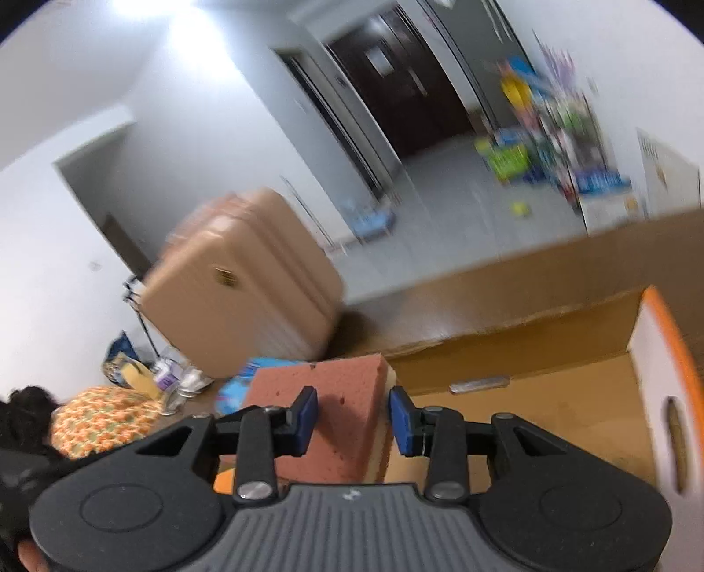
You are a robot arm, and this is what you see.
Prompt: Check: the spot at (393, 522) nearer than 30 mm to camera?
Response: no

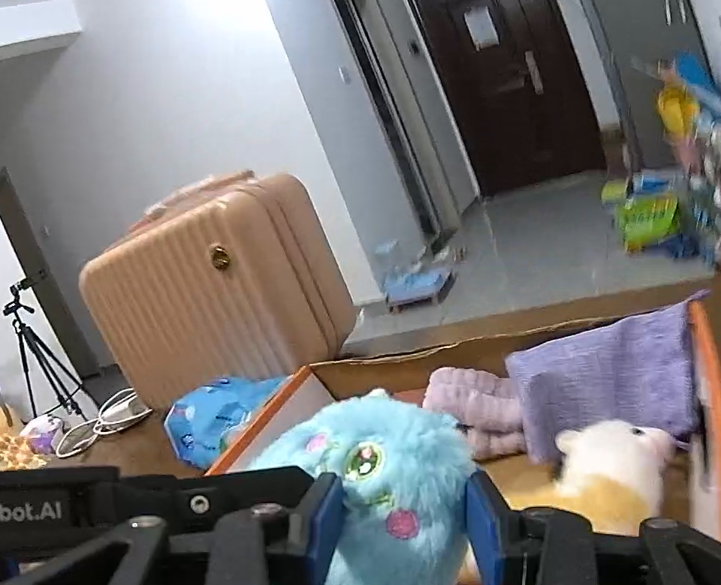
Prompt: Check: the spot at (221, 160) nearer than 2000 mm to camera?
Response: no

